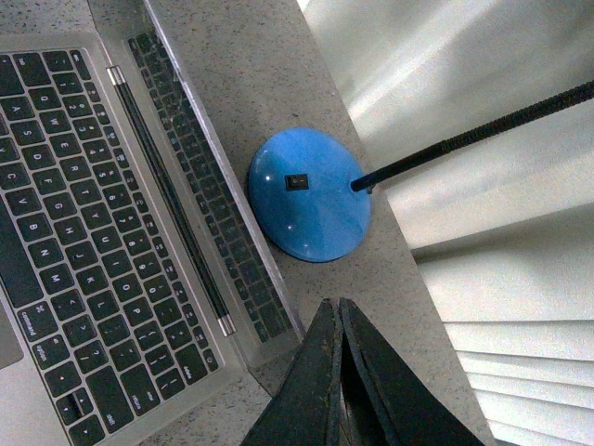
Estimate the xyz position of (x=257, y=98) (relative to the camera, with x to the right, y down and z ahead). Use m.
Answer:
(-0.041, -0.131, 0.376)

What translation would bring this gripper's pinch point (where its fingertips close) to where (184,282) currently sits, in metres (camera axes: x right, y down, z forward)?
(-0.095, 0.020, 0.185)

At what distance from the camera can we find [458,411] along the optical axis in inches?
16.05

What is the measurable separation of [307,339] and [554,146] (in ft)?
0.951

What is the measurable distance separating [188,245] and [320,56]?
28.6 cm

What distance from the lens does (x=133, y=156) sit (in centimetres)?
28.9

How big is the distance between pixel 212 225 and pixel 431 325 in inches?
10.79

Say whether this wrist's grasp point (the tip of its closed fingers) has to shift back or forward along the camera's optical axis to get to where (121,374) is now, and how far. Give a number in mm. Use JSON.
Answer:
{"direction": "forward", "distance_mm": 148}

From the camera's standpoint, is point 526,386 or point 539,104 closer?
point 539,104

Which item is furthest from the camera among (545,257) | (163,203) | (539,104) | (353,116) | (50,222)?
(353,116)

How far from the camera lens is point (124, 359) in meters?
0.251

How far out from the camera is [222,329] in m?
0.290

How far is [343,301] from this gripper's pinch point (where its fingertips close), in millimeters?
6

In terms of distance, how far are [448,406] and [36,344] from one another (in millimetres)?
392

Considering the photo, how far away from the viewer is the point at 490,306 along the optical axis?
0.370 m

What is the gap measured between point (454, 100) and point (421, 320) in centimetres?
23.4

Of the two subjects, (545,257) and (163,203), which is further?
(545,257)

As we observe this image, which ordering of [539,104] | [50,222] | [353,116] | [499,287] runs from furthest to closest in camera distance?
[353,116], [499,287], [50,222], [539,104]

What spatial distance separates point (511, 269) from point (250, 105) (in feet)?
0.981

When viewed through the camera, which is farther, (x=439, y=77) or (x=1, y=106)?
(x=439, y=77)

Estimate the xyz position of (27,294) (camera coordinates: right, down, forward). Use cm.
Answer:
(-17.3, 4.3, 23.4)

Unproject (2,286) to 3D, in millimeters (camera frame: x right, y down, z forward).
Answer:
(-185, 37, 229)

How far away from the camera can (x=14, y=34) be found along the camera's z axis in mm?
273

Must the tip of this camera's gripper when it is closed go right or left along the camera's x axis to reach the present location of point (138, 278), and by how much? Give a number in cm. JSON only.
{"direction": "left", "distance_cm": 12.4}

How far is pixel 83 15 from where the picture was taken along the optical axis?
0.305 m

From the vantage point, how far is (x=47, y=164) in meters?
0.258

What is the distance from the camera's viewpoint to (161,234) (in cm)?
28.5
